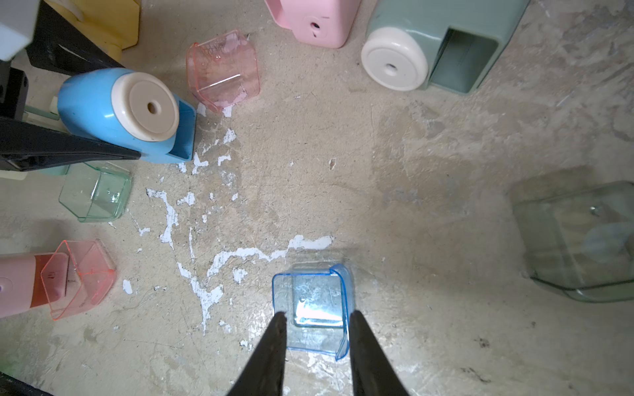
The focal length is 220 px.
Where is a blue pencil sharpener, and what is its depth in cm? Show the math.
Location: (117, 106)
Edge pixels: (118, 145), (144, 72)
Apparent span = sqrt((144 - 118)^2 + (145 - 72)^2) = 77 px
Physical span ≈ 5.9 cm
Distance from the camera = focal length * physical span / apparent span = 220 * 5.9 / 77 = 16.9 cm
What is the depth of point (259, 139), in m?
0.22
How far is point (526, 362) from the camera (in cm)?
14.5
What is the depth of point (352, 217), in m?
0.18
